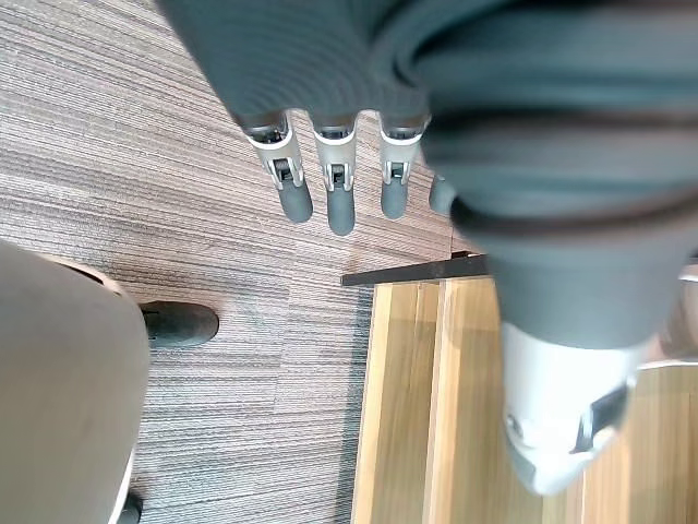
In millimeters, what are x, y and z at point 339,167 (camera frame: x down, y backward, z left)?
(-48, -149, 8)

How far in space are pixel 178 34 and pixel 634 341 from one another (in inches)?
4.26

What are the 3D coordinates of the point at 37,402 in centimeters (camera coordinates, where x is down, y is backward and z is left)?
(4.4, -11.2, 11.0)

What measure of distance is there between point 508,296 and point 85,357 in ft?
0.549

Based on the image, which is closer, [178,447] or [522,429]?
[522,429]

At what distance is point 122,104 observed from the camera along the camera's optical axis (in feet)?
1.616

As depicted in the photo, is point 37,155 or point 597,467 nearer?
point 597,467

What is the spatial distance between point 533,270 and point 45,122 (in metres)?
0.637

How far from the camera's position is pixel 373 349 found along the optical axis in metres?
0.578

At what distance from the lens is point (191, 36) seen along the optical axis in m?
0.066

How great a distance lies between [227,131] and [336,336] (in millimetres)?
420

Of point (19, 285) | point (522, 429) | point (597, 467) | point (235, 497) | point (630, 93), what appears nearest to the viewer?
point (630, 93)

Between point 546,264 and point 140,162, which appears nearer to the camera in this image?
point 546,264

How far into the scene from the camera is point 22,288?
4.83 inches

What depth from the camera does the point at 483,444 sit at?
0.392 meters

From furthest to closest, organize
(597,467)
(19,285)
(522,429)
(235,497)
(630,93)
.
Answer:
(235,497) > (597,467) > (19,285) > (522,429) > (630,93)

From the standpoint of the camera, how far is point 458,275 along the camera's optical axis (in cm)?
38.9

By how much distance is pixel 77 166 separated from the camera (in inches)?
18.25

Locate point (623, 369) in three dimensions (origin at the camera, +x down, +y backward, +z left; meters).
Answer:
(0.019, -0.066, -0.053)

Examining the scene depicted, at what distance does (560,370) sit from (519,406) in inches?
0.77

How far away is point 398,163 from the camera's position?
0.514 feet

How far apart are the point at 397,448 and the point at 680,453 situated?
362 millimetres

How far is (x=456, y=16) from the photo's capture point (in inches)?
1.96
